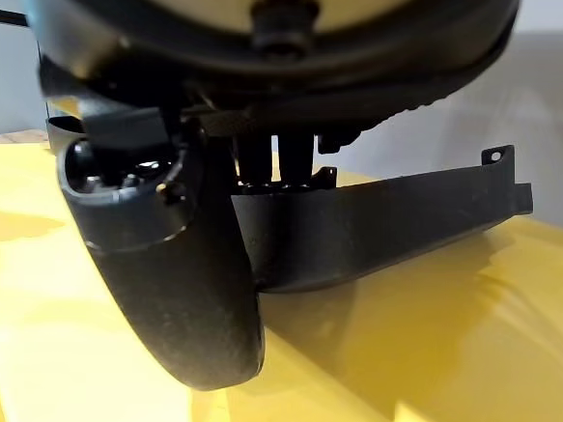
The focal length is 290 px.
Along the camera's viewing axis, the spot at pixel x=436, y=70 is 58 mm out.
The depth of the spot at pixel x=330, y=258 exceeds that of the spot at pixel x=243, y=59 by 46 mm.
The z-distance from the camera to the spot at pixel x=226, y=251 is 69 mm.
In camera coordinates, the spot at pixel x=323, y=202 has a depth of 95 mm.
The depth of the spot at pixel x=205, y=296 is 68 mm.
